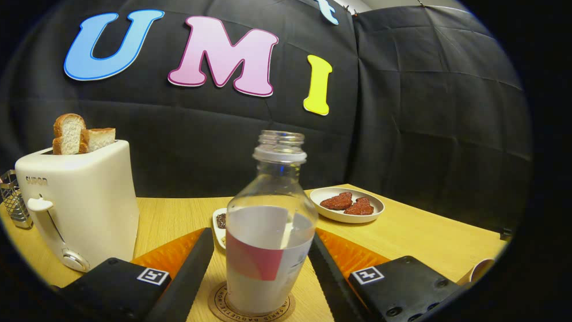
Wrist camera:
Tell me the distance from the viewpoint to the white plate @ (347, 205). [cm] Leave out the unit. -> 44.2
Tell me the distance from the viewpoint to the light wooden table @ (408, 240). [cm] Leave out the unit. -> 28.0
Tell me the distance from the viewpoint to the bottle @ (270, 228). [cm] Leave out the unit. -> 9.3
